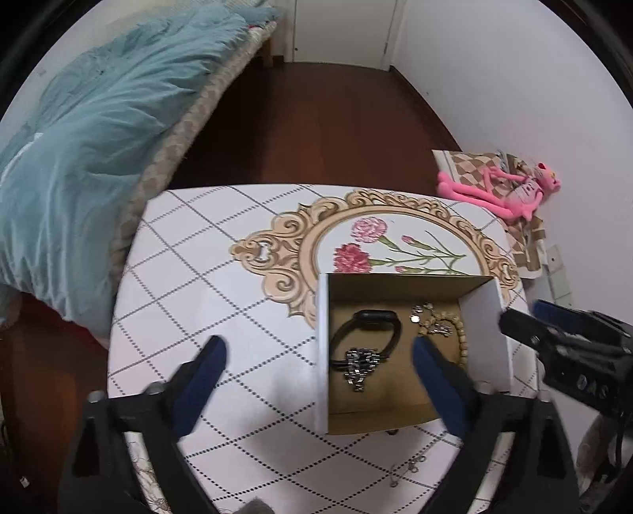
> From the camera, how far is the spot at <330, 136>?
Estimated at 43 in.
> Is it the spot at <359, 256> or the spot at <264, 400> that's farther from the camera?
The spot at <359, 256> is further.
> Of the spot at <192, 205> and the spot at <300, 398>, which one is farther from the camera?
The spot at <192, 205> is farther.
> Length of the straight line joining the spot at <289, 285> and the spot at <192, 205>?
My estimate is 7 in.
